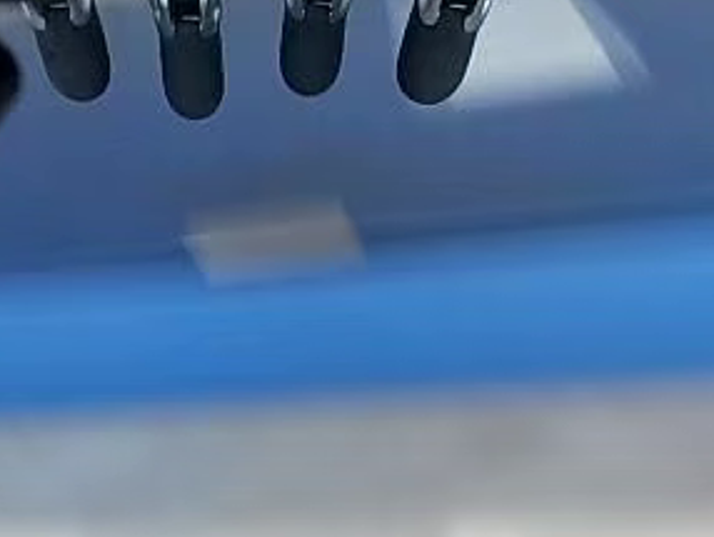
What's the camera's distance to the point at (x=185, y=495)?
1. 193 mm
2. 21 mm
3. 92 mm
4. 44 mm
1
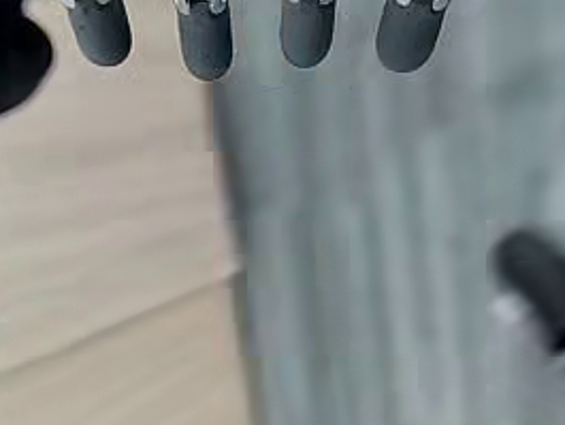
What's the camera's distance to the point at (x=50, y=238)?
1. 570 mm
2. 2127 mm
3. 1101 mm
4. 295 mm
1
